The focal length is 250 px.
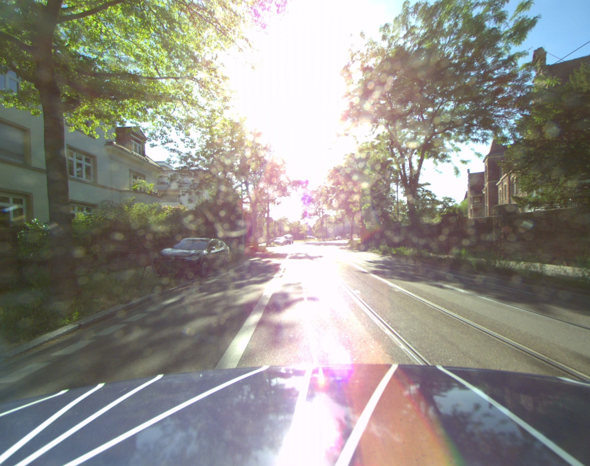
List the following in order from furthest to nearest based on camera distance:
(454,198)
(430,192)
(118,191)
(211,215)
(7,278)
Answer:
(454,198)
(430,192)
(211,215)
(118,191)
(7,278)

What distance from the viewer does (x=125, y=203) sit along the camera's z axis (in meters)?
19.4

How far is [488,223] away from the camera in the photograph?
43.2 ft

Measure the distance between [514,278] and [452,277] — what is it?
6.38 ft

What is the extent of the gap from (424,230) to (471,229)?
5.61 metres

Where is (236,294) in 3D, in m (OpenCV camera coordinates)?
(-1.75, 1.88, 7.73)

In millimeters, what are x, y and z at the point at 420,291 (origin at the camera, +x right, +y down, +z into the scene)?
(3736, 1743, 7116)

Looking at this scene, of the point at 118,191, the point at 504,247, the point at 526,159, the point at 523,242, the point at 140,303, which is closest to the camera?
the point at 140,303

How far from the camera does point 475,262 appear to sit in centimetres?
912

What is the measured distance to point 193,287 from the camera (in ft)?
30.5

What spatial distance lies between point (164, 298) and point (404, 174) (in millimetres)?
13731

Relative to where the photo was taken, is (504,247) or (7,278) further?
(504,247)

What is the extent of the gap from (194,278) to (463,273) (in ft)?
36.9

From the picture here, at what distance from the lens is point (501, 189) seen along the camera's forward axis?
47605 millimetres

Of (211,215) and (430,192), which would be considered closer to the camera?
(211,215)

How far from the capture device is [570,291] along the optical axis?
235 inches

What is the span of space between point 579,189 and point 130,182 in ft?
101

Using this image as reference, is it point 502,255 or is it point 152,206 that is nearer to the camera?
point 502,255

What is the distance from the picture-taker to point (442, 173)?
709 inches

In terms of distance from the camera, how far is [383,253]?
20.0 meters

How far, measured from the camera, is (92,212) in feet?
37.1

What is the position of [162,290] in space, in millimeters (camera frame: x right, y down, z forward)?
(-3927, 1732, 7725)

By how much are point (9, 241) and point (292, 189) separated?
1378 inches
